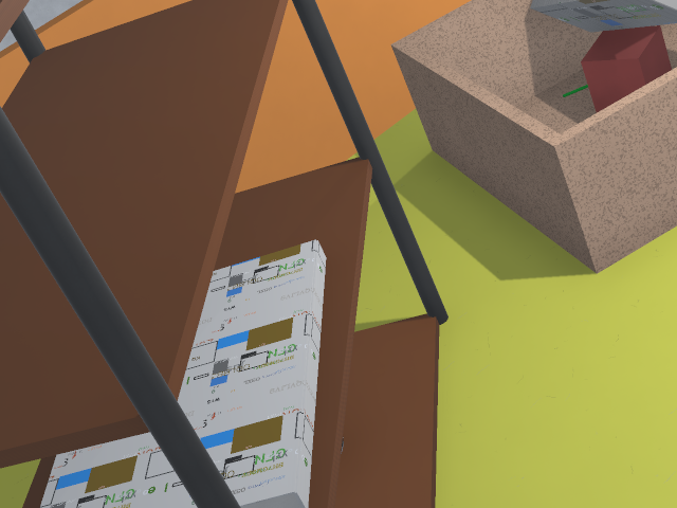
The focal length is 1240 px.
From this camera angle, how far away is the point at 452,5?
62.15 inches

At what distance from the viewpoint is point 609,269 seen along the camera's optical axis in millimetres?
965

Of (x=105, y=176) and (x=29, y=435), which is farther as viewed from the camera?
(x=105, y=176)

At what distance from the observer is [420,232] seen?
111.0cm

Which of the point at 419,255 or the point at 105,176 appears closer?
the point at 105,176

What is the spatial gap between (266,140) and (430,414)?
644mm

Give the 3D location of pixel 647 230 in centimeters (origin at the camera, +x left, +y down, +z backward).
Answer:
(-24.1, -1.9, -96.8)

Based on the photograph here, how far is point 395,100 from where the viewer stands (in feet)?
5.13

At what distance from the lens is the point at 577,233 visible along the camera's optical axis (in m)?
0.96

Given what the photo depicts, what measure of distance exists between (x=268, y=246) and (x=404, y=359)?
0.16 m

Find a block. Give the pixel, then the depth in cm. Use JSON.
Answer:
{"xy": [624, 62], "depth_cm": 110.2}

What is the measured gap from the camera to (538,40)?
1.20 m

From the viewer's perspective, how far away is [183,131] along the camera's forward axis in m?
0.68

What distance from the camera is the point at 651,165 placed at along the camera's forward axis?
94.4 cm

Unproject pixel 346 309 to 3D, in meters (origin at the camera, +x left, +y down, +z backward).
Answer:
(-0.005, 0.034, -0.763)

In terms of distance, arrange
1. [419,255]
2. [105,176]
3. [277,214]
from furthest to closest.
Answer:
[419,255] → [277,214] → [105,176]

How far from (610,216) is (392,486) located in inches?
10.73

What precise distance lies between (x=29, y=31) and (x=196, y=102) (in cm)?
22.5
